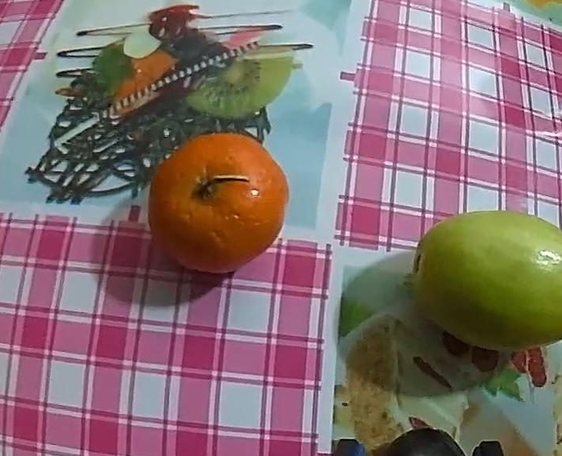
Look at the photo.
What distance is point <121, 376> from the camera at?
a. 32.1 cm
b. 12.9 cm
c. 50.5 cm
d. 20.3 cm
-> b. 12.9 cm
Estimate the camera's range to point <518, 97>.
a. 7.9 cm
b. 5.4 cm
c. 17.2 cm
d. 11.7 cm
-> c. 17.2 cm
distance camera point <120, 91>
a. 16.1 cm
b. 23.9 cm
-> a. 16.1 cm
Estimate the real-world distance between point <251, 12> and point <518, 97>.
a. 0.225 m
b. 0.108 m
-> b. 0.108 m
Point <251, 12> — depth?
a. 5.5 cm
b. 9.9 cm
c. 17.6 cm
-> c. 17.6 cm
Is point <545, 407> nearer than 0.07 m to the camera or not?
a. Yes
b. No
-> b. No
